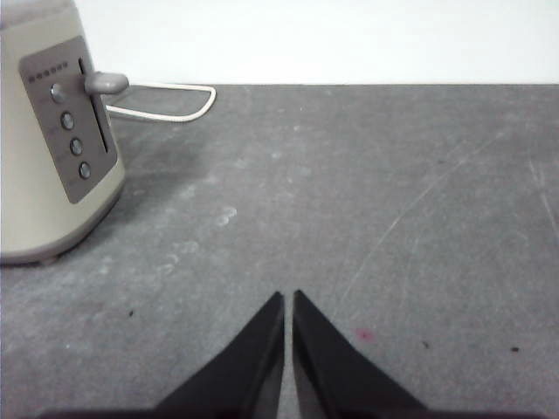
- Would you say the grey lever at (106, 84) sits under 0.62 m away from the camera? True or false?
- True.
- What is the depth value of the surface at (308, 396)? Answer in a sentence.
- The surface at (308, 396) appears at a camera distance of 0.09 m.
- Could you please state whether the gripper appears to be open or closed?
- The gripper appears to be closed or very nearly so, as its dark fingers are close together.
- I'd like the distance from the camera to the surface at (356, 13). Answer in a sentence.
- The z-distance from the camera to the surface at (356, 13) is 0.63 m.
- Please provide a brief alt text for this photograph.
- Cream appliance on a worn grey surface
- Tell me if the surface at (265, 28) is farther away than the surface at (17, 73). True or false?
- True.
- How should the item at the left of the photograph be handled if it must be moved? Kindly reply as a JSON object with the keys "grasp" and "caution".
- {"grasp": "Hold the body firmly by its sides rather than by any protruding part.", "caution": "Ensure that it is unplugged and cool, and avoid pulling on its cord."}
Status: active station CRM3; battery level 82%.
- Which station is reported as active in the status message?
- The active station is reported as CRM3.
